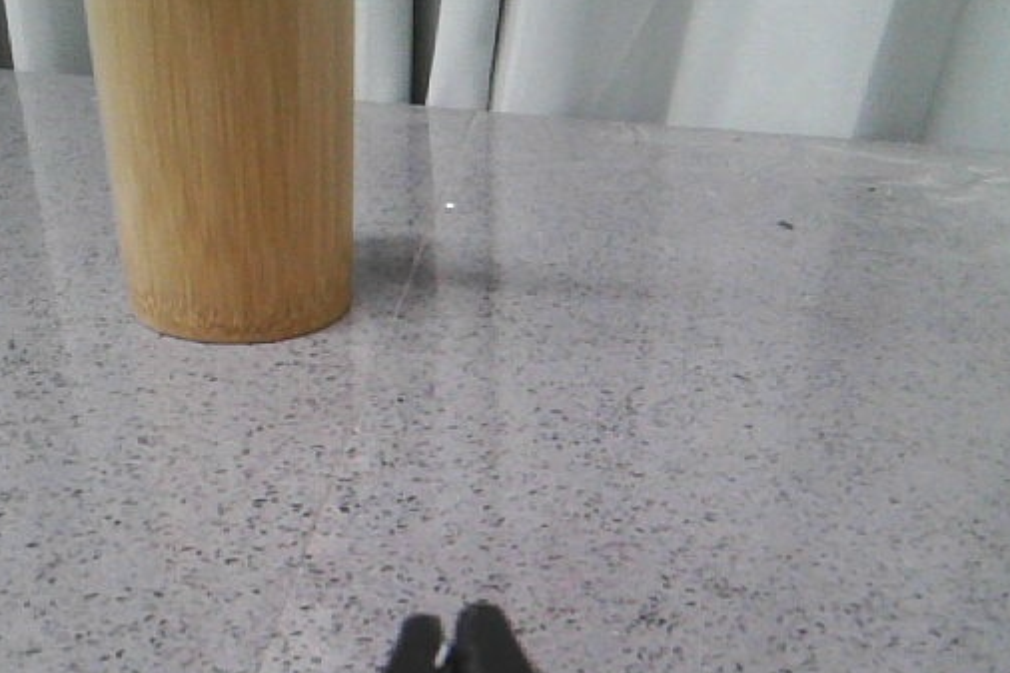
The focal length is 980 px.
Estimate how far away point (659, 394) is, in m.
0.317
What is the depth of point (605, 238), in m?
0.445
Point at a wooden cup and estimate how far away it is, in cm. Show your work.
Position in the image: (222, 140)
Opposite edges: (108, 151), (352, 151)
Size in the image = 352 − 108 = 244 px
Physical size ≈ 7.6 cm
Depth = focal length × physical size / size in the image = 980 × 7.6 / 244 = 30.5 cm
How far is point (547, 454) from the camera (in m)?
0.282
